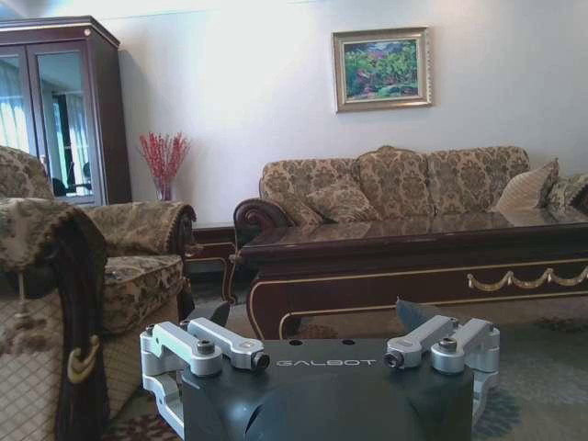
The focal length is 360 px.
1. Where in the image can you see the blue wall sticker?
This photo doesn't show any blue wall sticker.
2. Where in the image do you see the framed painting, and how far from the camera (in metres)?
(381,69), 3.0 m
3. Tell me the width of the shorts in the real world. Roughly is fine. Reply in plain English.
No shorts in view, so I can't say.
